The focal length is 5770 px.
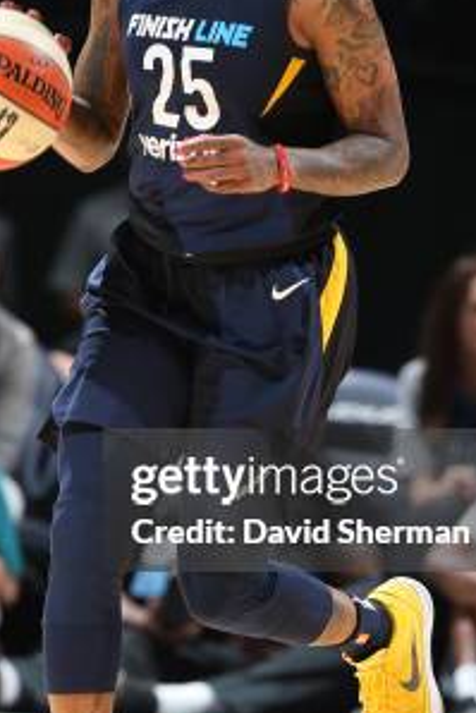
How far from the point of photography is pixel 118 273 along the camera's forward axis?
32.8 ft

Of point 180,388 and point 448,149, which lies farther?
point 448,149

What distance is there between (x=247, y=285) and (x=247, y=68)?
1.24 ft

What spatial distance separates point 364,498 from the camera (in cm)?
1133

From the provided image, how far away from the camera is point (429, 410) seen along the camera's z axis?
17.4 meters

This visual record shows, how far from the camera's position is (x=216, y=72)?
32.2 ft

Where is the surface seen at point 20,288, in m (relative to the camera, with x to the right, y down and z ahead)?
(-0.88, -0.28, 23.39)

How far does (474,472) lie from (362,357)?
888cm

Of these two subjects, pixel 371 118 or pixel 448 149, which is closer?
pixel 371 118

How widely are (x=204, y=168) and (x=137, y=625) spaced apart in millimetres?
7804

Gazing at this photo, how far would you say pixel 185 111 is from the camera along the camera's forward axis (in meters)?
9.85

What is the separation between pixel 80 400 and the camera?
970 cm

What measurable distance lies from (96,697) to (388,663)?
3.33 feet

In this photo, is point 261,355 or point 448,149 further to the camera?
point 448,149

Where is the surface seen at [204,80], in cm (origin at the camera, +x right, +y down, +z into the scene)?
(-6, -47, 983)

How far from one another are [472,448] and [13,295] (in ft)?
18.5

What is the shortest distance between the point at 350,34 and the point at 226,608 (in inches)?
39.3

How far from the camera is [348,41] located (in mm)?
9829

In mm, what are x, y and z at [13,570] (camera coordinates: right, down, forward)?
(-660, 628, 16964)

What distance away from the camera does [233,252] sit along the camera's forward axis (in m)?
9.85

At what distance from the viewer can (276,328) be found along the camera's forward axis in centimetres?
991
